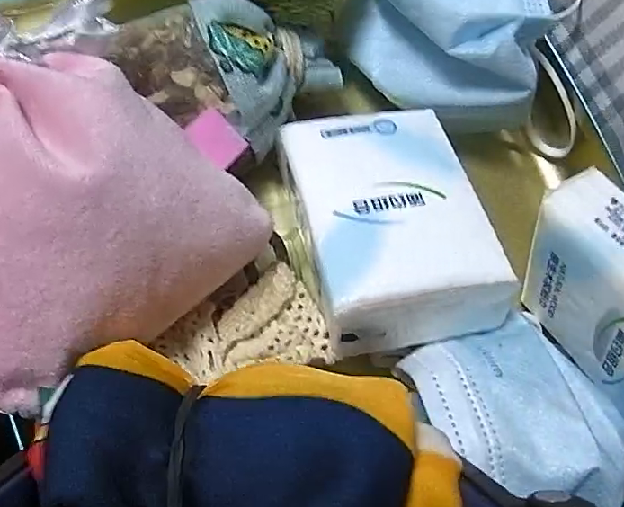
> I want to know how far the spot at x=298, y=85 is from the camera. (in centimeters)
21.3
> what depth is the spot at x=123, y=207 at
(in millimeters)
145
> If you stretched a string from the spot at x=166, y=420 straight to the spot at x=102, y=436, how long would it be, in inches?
0.5
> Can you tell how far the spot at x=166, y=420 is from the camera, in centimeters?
12.0
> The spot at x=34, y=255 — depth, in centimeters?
13.7
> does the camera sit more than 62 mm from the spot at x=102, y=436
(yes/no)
yes
